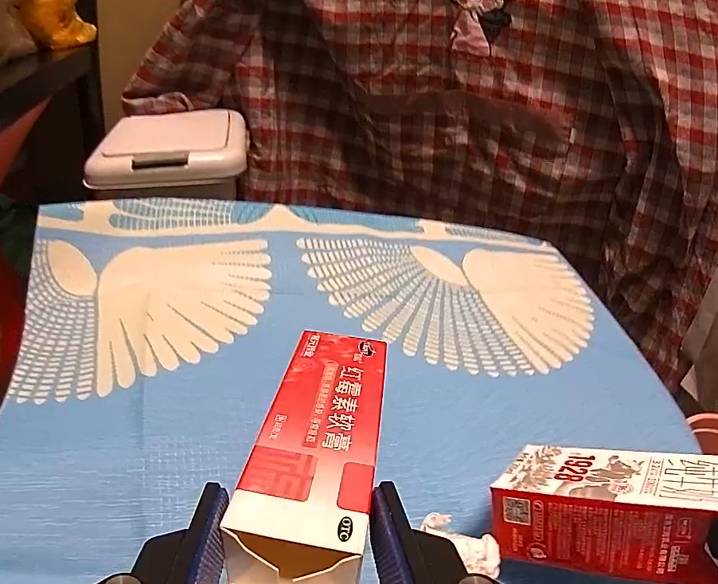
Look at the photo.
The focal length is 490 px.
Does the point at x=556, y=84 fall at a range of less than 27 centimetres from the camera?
no
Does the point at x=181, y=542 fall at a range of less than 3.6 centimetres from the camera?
no
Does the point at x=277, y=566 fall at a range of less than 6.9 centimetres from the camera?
no
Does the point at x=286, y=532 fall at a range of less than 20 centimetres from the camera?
yes
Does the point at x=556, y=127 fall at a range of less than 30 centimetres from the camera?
no
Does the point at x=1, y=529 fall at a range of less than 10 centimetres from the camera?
no
